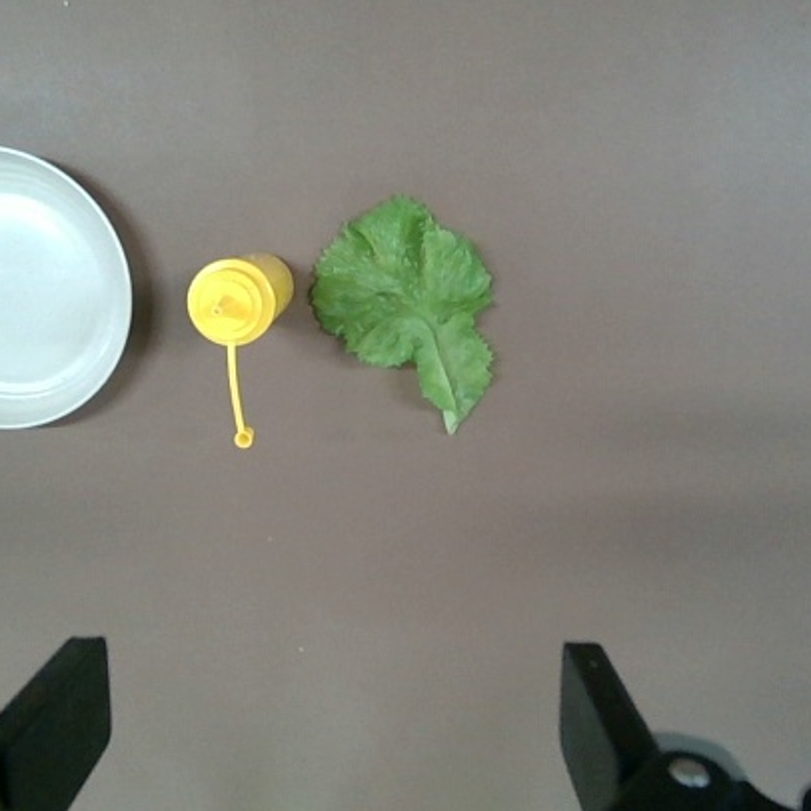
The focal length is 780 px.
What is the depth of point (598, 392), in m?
0.572
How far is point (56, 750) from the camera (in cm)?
12.7
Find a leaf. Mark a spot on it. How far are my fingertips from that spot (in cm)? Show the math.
Where the fingertips would meet: pixel (341, 660), depth: about 16.4 cm
Leaf: pixel (402, 284), depth: about 54.5 cm
Forward = object depth - fingertip depth = 54.5 - 16.4 = 38.1 cm
Right of the fingertips: about 1.8 cm
Down from the fingertips: about -12.6 cm
Total distance = sqrt(forward^2 + right^2 + down^2) = sqrt(38.1^2 + 1.8^2 + (-12.6)^2) = 40.2 cm
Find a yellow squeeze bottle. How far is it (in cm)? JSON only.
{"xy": [238, 296], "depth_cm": 40.9}
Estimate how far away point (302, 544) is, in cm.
59.9
